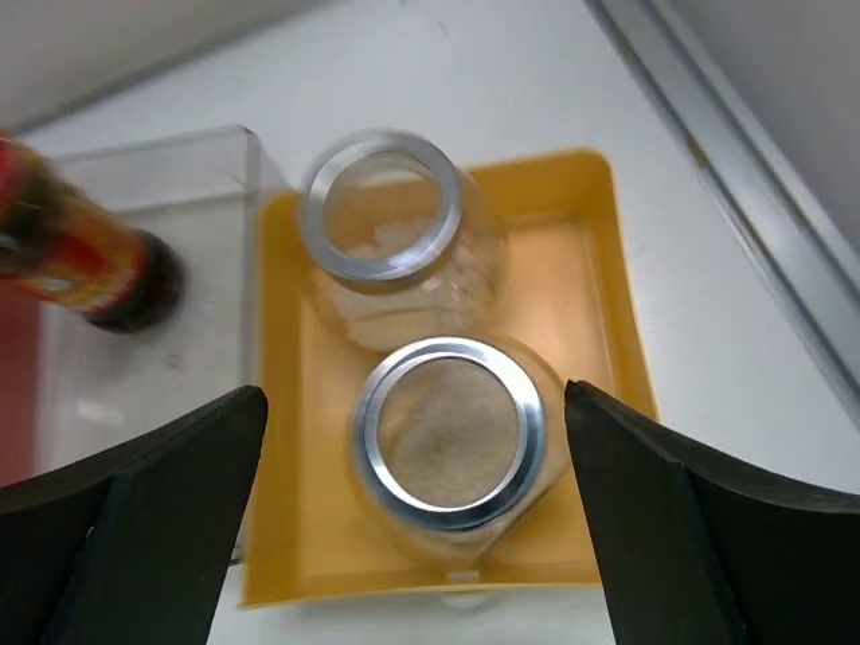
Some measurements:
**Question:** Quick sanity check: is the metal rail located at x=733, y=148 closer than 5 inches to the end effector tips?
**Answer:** nope

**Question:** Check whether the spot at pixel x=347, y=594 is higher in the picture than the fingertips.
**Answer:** nope

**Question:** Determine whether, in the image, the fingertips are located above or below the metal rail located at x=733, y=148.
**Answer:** below

